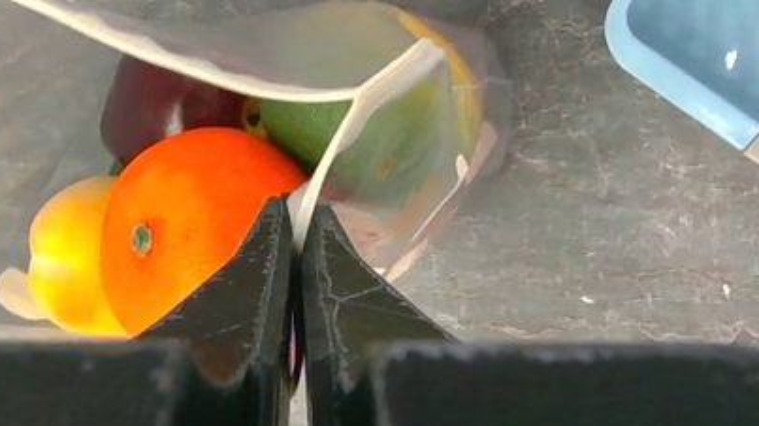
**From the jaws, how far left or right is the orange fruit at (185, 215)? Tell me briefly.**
3.4 cm left or so.

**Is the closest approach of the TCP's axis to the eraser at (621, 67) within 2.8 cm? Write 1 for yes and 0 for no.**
This photo doesn't show any eraser.

